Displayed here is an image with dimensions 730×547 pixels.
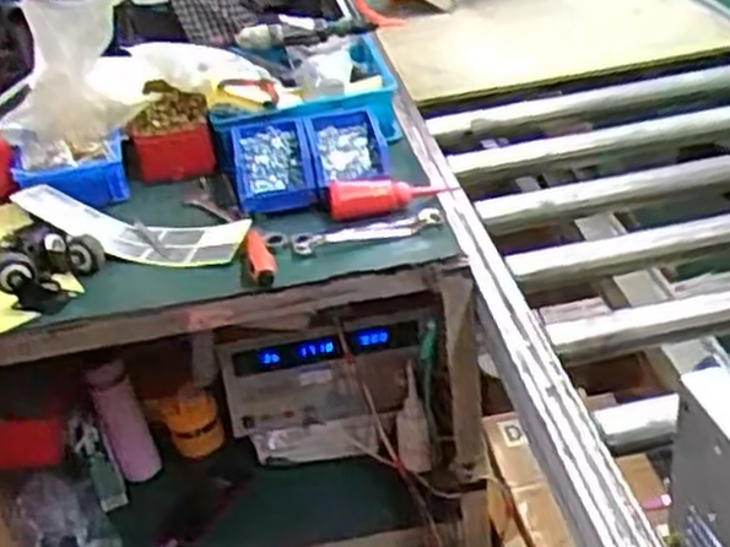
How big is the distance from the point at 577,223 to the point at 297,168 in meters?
0.394

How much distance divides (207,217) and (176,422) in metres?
0.350

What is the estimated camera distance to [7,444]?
1.209 metres

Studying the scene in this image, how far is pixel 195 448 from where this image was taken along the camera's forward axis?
4.601 feet

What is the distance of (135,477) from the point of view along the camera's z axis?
1461 mm

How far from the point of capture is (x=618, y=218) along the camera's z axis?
129.4 cm

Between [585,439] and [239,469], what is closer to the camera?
[585,439]

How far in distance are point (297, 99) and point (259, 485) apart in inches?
22.92

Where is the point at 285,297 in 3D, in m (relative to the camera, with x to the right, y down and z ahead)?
(-0.090, 0.027, 1.071)

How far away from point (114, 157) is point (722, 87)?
0.977 m

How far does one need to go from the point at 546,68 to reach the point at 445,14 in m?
0.217

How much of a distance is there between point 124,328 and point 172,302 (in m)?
0.060

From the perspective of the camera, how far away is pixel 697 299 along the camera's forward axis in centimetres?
102.9

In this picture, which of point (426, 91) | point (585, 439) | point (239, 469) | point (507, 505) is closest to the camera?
point (585, 439)

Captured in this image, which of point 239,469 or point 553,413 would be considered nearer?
point 553,413

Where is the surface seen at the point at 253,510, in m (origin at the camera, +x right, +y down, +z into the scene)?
(-0.171, 0.364, 1.453)

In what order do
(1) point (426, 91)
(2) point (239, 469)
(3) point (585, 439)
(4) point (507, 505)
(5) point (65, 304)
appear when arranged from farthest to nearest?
(1) point (426, 91)
(2) point (239, 469)
(4) point (507, 505)
(5) point (65, 304)
(3) point (585, 439)

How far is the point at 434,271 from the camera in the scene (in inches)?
42.59

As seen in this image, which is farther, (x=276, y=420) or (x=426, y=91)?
(x=426, y=91)

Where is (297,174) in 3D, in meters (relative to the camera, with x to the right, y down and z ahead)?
(-0.087, -0.127, 1.221)

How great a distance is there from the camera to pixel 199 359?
1.366 meters

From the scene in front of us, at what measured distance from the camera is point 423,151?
138.5cm

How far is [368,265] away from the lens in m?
1.096
